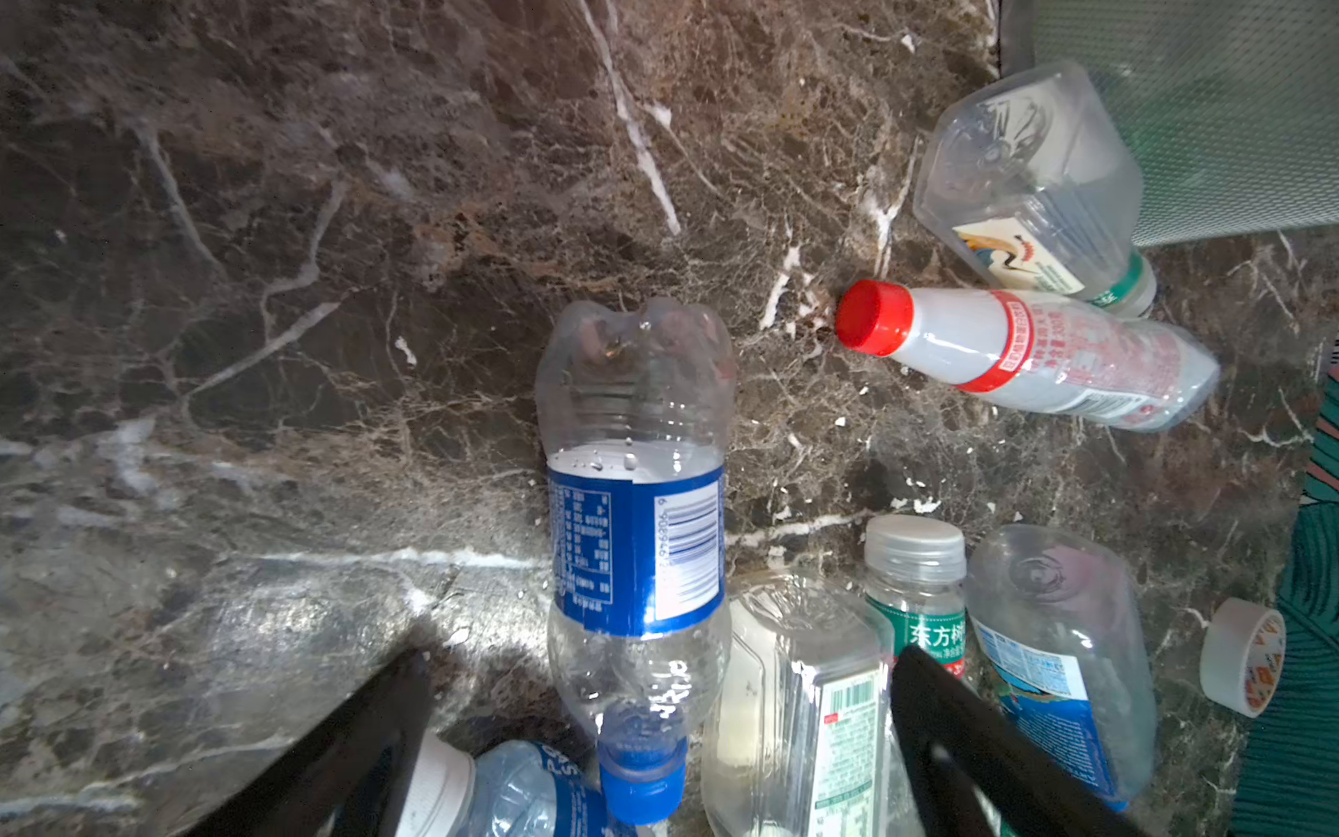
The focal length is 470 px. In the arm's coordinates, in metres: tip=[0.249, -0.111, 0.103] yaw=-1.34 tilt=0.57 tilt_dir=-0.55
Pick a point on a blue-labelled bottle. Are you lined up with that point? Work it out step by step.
Blue-labelled bottle: pixel (632, 542)
Spot straight below the gripper: (588, 586)
Error right in the picture ~ 0.010 m
Error up in the picture ~ 0.012 m
Picture right, in the arm's axes = (cos(yaw), sin(yaw)) = (cos(-1.34), sin(-1.34)) = (0.229, -0.973)
Picture up, in the arm's axes = (-sin(yaw), cos(yaw)) = (0.973, 0.229)
Move = error right * picture right + error up * picture up = 0.010 * (0.229, -0.973) + 0.012 * (0.973, 0.229) = (0.014, -0.007) m
Target = tip + move = (0.249, -0.111) + (0.014, -0.007) = (0.263, -0.118) m
Distance to move = sqrt(0.014**2 + (-0.007)**2) = 0.016 m
Lined up (within 0.02 m)? 0.016 < 0.02, so yes
